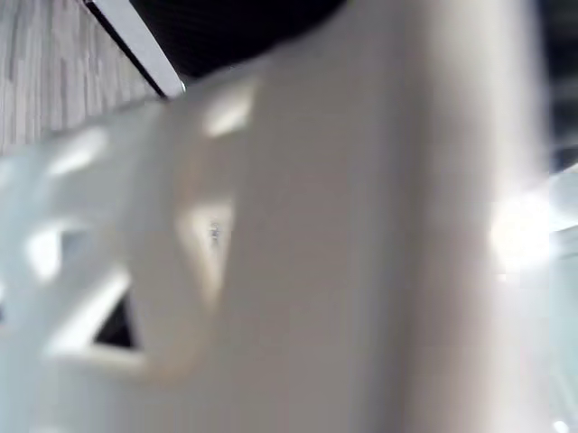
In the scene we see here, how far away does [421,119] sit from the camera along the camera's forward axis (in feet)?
0.409

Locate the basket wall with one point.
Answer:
[298,253]

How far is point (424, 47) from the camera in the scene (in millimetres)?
121

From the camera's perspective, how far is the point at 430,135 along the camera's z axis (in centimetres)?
12.8
